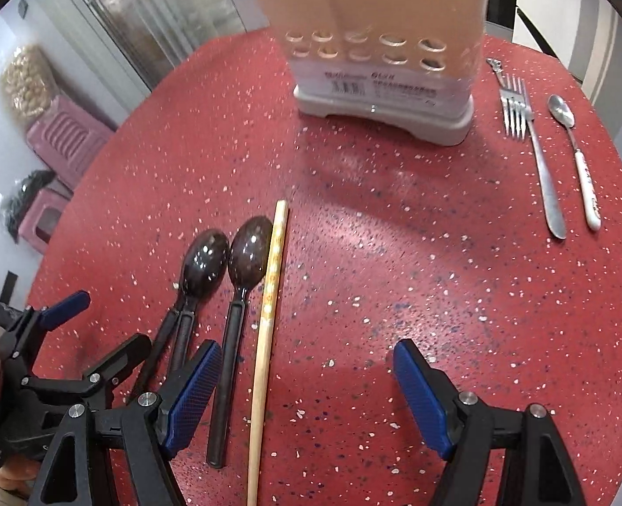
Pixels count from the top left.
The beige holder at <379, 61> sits six inches from the camera.
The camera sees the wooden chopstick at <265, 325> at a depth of six inches.
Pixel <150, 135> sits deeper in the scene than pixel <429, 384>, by nine inches.
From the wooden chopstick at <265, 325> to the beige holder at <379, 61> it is seven inches.
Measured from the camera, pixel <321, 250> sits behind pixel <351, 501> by three inches.
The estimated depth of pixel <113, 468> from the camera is five inches.
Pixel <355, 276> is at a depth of six inches.
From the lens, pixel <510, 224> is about six inches away.
